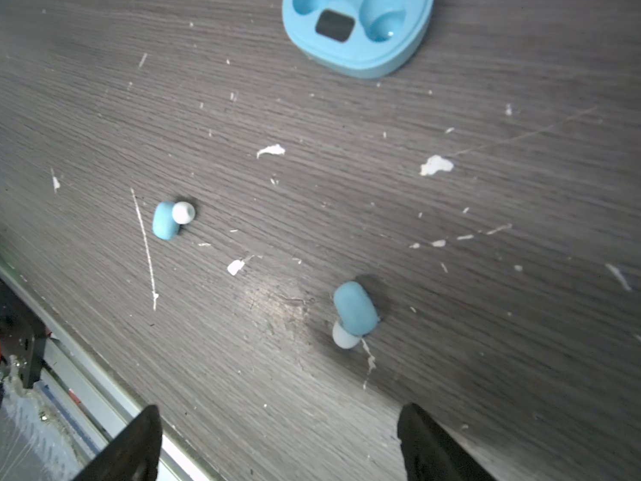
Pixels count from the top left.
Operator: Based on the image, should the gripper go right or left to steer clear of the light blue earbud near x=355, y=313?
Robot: Left.
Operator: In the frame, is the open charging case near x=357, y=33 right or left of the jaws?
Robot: Right.
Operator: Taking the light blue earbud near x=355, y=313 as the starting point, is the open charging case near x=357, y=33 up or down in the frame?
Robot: Up.
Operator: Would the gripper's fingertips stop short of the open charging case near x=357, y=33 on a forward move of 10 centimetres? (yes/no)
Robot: No.
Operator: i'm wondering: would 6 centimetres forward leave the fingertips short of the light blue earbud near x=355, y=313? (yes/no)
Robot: No.
